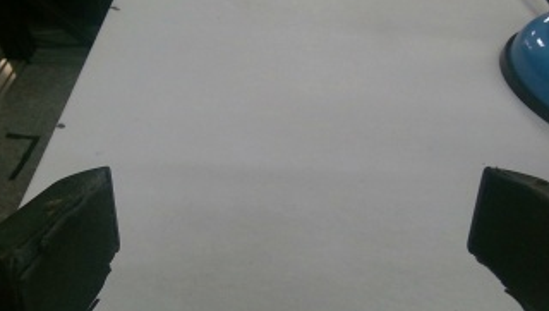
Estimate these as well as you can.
Pixel column 446, row 19 has a depth from the camera of 0.314 m.
Ranking pixel column 108, row 95 and pixel column 393, row 78 by depth, the farther comes out as pixel column 393, row 78.
Pixel column 198, row 220 lies at roughly 0.166 m from the camera.
Measured point to point, pixel column 457, row 134 and pixel column 446, row 19 are 0.137 m apart.
Pixel column 299, row 251 is at a depth of 0.161 m.
Measured from the camera, pixel column 457, row 134 is 0.223 m away.
The Euclidean distance from pixel column 393, row 78 to pixel column 299, row 251 measures 0.147 m.
The range from the camera to pixel column 319, row 274 is 0.156 m.
